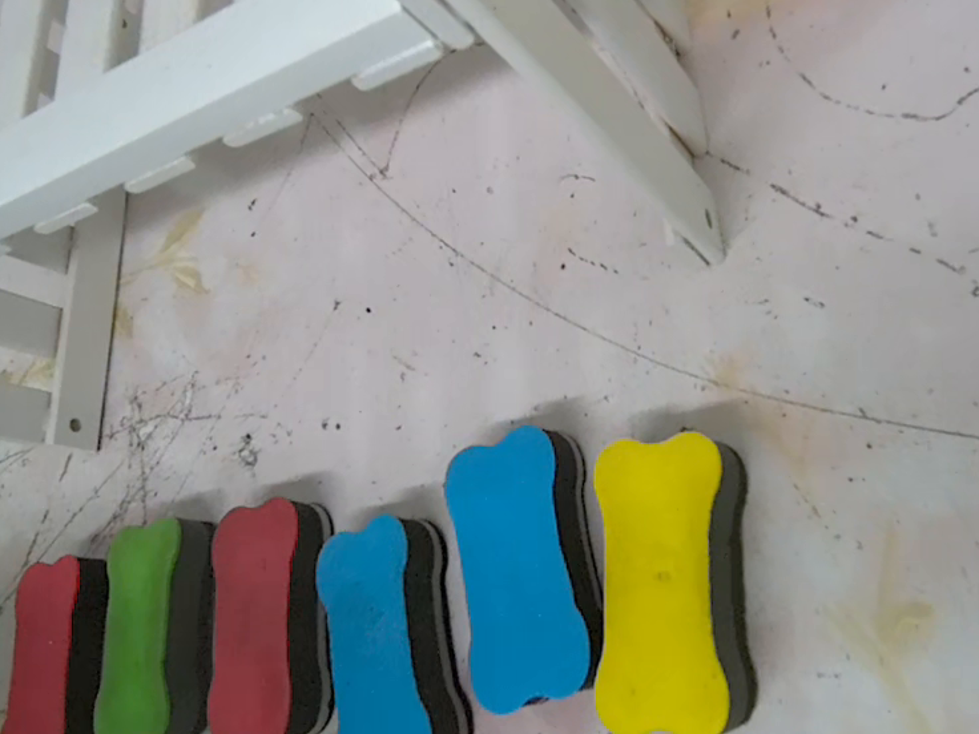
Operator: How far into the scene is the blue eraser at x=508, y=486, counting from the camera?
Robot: The depth is 26.3 centimetres.
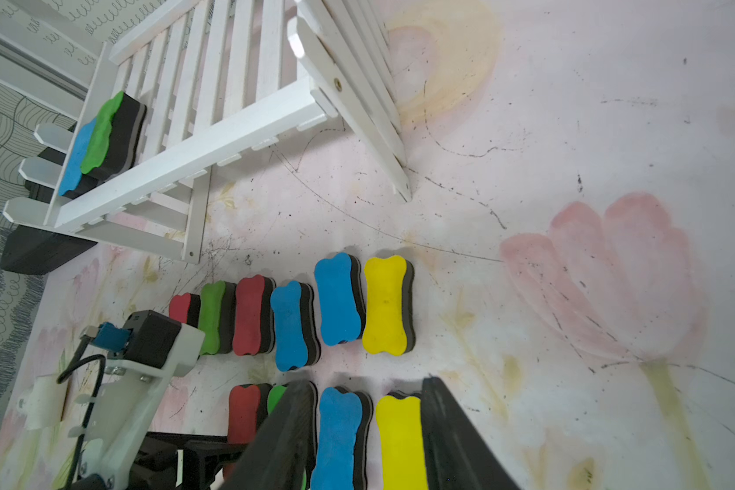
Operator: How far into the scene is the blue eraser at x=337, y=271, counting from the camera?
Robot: The depth is 26.3 centimetres.
